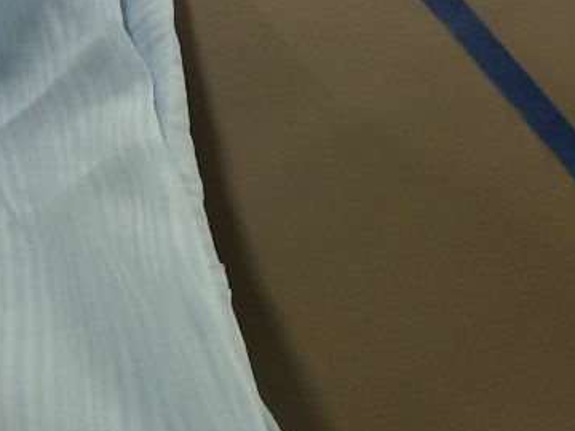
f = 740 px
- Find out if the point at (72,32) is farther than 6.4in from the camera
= yep
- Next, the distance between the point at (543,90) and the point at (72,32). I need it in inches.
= 6.1
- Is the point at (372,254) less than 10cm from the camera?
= nope
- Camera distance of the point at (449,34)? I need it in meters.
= 0.237
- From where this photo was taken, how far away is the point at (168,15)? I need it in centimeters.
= 24.9
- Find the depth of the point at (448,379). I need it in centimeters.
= 23.7
